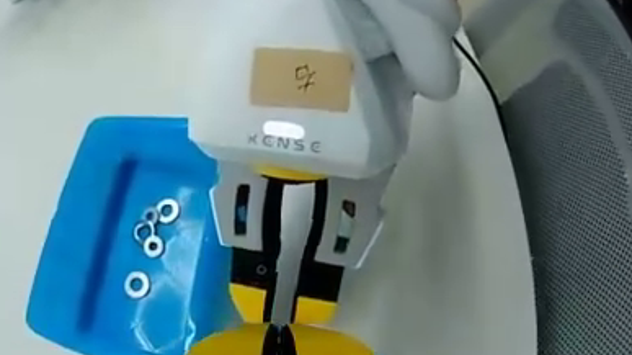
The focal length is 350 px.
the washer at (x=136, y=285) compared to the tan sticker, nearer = The tan sticker
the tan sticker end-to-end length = 25 millimetres
